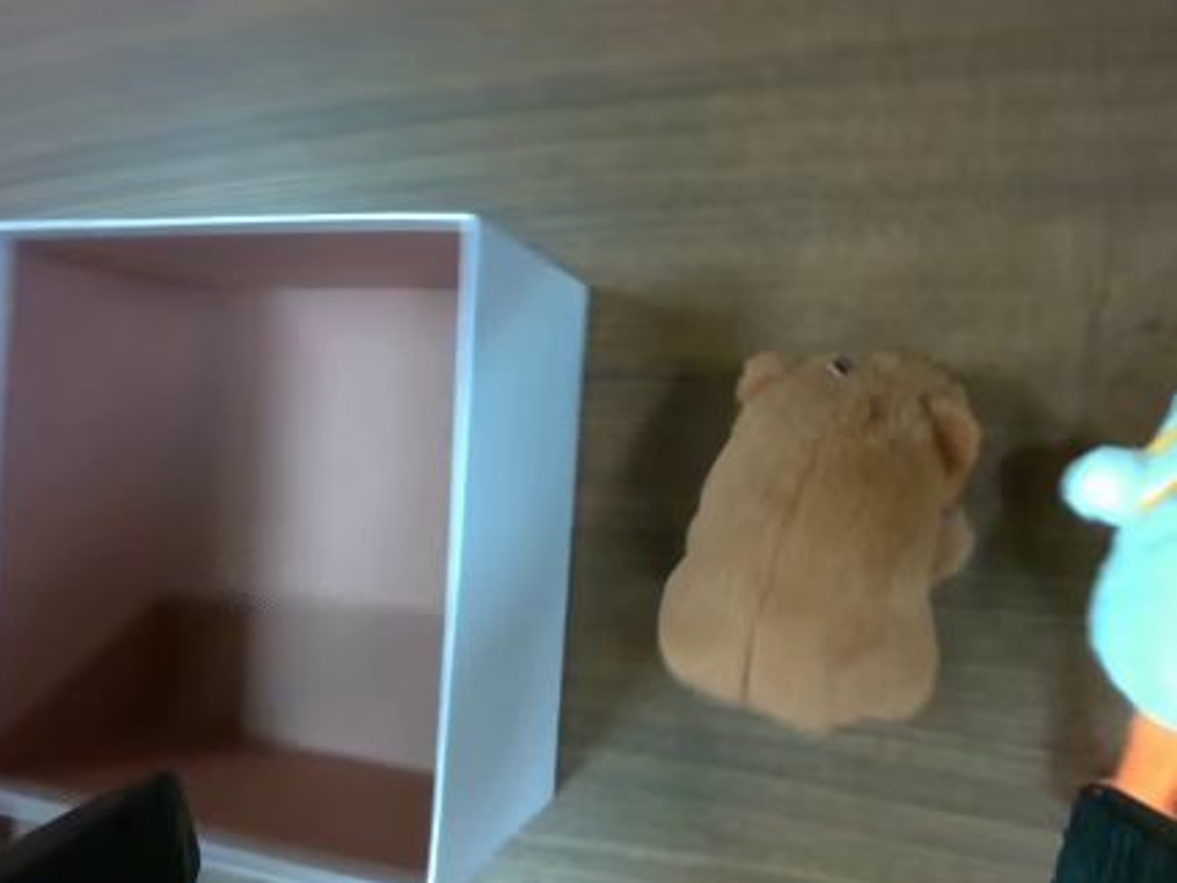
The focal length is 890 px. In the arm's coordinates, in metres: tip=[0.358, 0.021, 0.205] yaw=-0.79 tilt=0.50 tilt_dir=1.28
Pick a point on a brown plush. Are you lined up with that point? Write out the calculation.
Brown plush: pixel (829, 533)
Where the gripper would land: (778, 633)
Offset right in the image ≈ 0.013 m
Offset up in the image ≈ 0.026 m
Image right, in the arm's axes = (cos(yaw), sin(yaw)) = (cos(-0.79), sin(-0.79)) = (0.704, -0.710)
Image up, in the arm's axes = (-sin(yaw), cos(yaw)) = (0.710, 0.704)
Move = offset right · image right + offset up · image up = 0.013 · (0.704, -0.710) + 0.026 · (0.710, 0.704) = (0.028, 0.009) m
Target = tip + move = (0.358, 0.021) + (0.028, 0.009) = (0.386, 0.030) m
Length of the move = √(0.028² + 0.009²) = 0.029 m
Lined up (within 0.02 m)? 0.029 ≥ 0.02, so no
